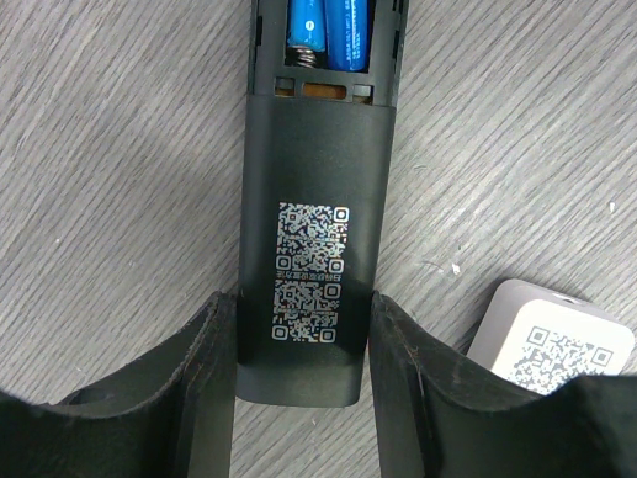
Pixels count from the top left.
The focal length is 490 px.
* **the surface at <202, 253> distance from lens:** 147 mm
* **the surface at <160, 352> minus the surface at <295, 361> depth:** -42 mm
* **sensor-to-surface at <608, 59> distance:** 133 mm
